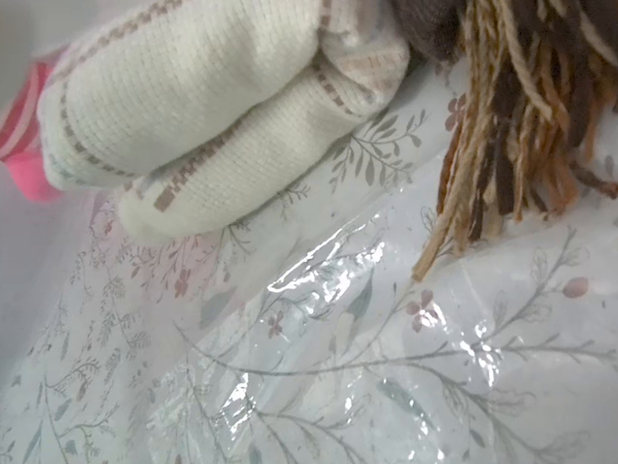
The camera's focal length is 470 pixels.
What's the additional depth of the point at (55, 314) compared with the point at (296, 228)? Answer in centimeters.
roughly 25.5cm
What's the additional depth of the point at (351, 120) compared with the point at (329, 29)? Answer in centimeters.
roughly 4.2cm
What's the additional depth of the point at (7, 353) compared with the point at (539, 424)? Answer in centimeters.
roughly 43.4cm
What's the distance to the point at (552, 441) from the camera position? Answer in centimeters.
roughly 11.5cm
